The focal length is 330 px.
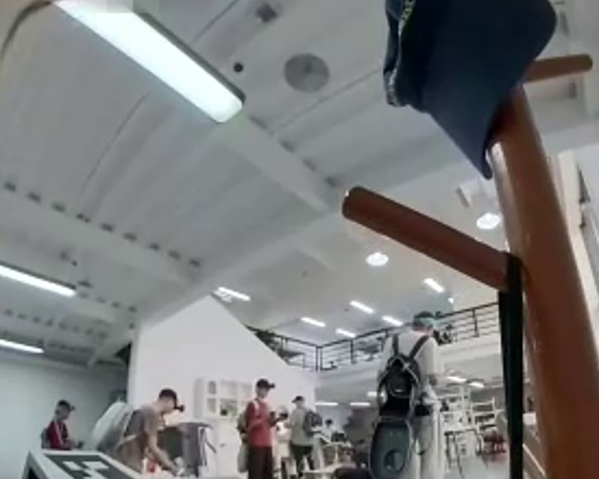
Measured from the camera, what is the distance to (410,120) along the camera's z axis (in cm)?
229.3

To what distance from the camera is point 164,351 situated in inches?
192.86

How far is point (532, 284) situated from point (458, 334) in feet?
15.771

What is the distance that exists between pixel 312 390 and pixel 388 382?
2.683 metres

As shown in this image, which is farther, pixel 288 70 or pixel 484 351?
pixel 484 351

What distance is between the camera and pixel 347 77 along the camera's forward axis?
2.105 m

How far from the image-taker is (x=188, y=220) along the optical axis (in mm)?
3575

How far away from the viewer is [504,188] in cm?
15.3

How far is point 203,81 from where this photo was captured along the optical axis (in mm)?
1792

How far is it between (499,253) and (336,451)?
13.432ft

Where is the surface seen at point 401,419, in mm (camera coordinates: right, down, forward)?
(592, 1163, 1891)

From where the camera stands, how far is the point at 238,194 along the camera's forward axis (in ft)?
10.409

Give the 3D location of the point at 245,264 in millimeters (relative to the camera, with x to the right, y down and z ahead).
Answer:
(-546, 240, 3601)

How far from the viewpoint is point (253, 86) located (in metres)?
2.243

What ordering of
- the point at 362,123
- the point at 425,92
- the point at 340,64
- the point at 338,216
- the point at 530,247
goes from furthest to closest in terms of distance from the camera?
the point at 338,216
the point at 362,123
the point at 340,64
the point at 425,92
the point at 530,247

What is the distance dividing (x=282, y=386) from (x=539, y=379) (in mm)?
5096

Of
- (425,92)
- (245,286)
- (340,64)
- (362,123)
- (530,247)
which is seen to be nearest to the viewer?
(530,247)

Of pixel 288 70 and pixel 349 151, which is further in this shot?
pixel 349 151

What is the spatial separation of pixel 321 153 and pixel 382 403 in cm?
189.6

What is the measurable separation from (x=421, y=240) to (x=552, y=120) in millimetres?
2373

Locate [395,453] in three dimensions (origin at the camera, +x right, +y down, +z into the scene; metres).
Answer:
(0.520, 1.384, 1.815)

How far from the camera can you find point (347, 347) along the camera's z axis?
4.222 m

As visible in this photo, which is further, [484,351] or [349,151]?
[484,351]
